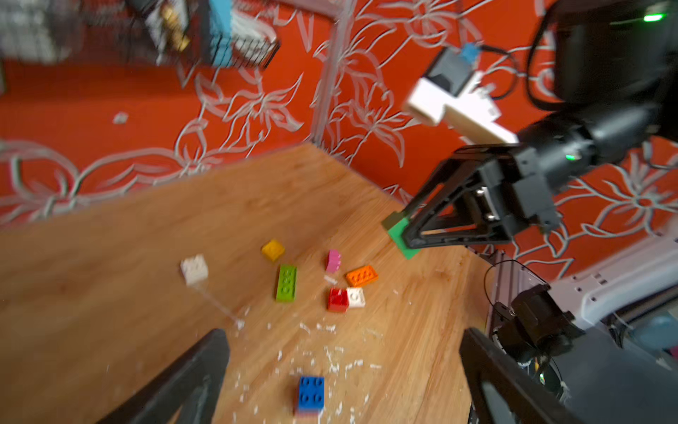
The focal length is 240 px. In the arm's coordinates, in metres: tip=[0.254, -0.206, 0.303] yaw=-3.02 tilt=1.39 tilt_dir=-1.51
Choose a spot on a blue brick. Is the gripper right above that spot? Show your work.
Blue brick: at (311, 392)
Going straight down, the gripper lands: below the image
Offset right in the image ≈ 0.036 m
Offset up in the image ≈ 0.058 m
Image right, in the arm's axes = (cos(yaw), sin(yaw)) = (cos(-3.02), sin(-3.02)) = (-0.993, -0.121)
Image up, in the arm's axes = (-sin(yaw), cos(yaw)) = (0.121, -0.993)
Move = offset right · image right + offset up · image up = 0.036 · (-0.993, -0.121) + 0.058 · (0.121, -0.993) = (-0.029, -0.062) m
Target = tip + move = (0.254, -0.206) + (-0.029, -0.062) = (0.225, -0.268) m
Length of the move = √((-0.029)² + (-0.062)²) = 0.068 m
Lined up (within 0.02 m)? 0.068 ≥ 0.02, so no
